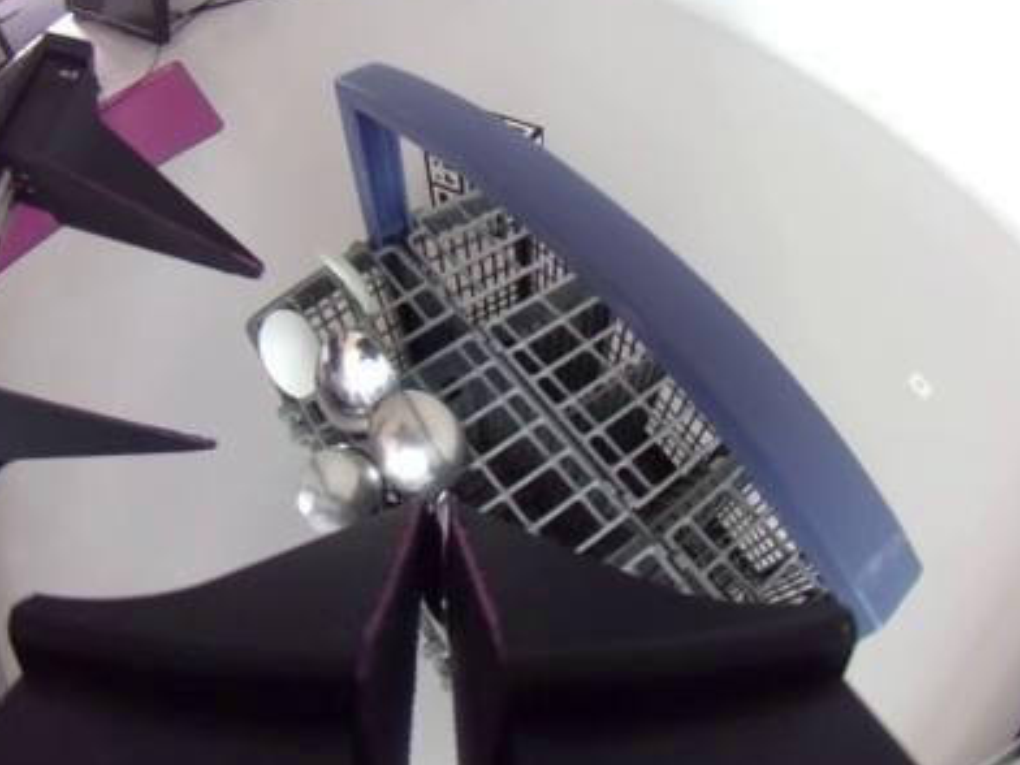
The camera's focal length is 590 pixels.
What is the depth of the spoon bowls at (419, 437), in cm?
18.2
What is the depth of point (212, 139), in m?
0.529
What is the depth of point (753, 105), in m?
0.479
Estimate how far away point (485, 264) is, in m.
0.241
